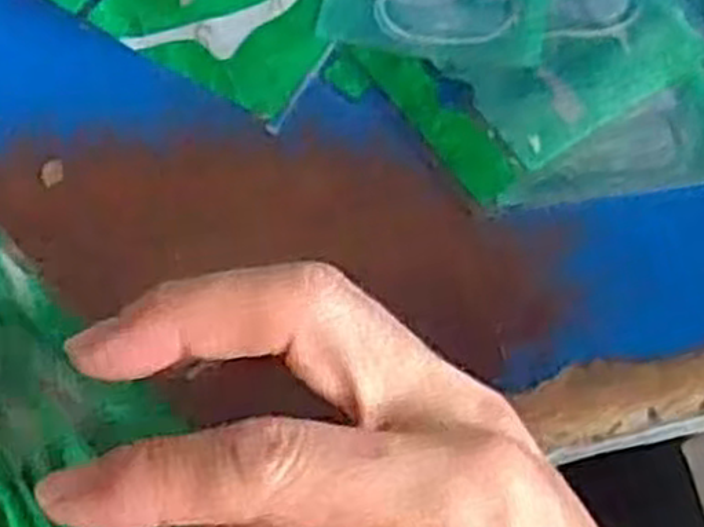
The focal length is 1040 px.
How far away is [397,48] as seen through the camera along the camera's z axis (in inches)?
18.17

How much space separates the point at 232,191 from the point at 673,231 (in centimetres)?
18.2

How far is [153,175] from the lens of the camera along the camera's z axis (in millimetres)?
444

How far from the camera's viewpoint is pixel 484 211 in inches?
16.96

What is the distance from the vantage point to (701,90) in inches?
17.84

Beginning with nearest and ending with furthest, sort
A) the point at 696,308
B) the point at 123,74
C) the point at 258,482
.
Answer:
the point at 258,482
the point at 696,308
the point at 123,74

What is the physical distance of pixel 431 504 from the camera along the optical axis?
0.205m

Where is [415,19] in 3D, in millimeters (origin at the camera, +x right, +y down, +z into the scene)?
(29, -111, 467)

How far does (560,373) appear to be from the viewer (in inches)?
15.86

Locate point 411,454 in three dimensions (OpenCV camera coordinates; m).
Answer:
(0.012, 0.037, 0.208)

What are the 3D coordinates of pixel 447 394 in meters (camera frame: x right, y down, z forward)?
(0.020, 0.028, 0.227)

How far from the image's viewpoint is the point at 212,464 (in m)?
0.205

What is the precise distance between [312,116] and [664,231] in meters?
0.155

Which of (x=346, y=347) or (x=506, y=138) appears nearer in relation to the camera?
(x=346, y=347)

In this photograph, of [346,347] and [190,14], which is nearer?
[346,347]

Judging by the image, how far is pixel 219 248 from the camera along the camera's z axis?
43.6cm

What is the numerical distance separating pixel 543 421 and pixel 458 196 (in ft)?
0.321

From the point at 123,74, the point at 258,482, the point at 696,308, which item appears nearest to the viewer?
the point at 258,482

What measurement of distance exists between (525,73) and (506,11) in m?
0.034

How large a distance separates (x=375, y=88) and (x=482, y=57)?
5.0 centimetres

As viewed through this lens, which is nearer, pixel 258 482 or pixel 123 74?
pixel 258 482

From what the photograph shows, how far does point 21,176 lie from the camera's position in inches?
17.33
